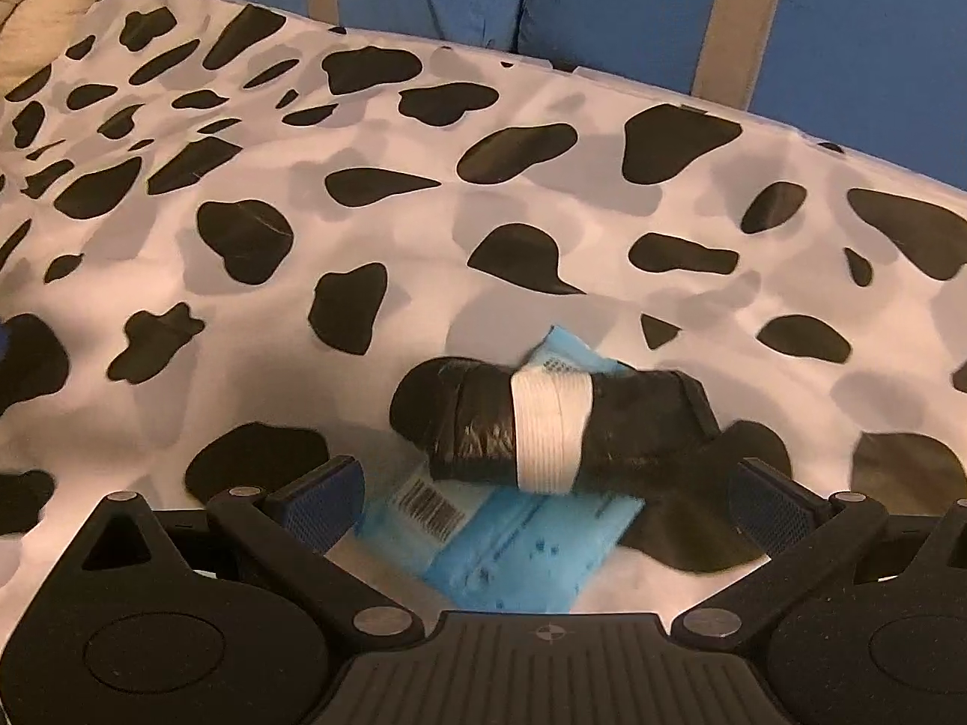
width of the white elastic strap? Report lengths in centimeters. About 2.1 centimeters, judging by the image.
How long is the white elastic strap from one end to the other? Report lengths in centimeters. About 4.1 centimeters.
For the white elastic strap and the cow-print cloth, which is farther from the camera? The cow-print cloth lies farther out.
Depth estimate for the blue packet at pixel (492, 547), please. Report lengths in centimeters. 18.2 centimeters from the camera.
